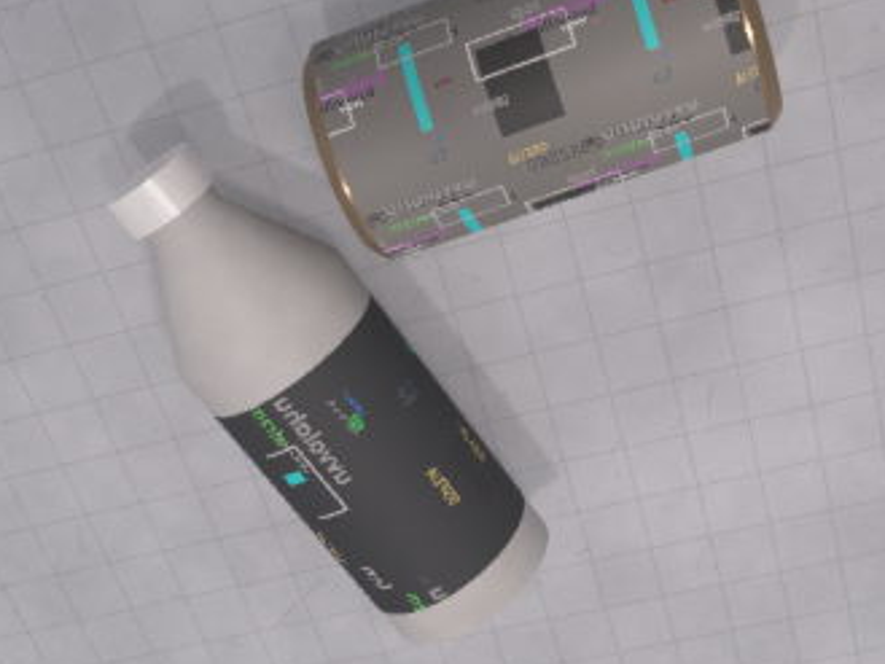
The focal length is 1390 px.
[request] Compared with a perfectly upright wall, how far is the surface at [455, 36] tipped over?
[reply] 39°
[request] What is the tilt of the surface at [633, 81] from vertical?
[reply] 88°
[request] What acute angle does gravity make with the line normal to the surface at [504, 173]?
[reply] 20°
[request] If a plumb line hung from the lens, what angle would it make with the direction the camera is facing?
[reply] 25°
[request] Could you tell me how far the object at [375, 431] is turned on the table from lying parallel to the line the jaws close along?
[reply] 54°
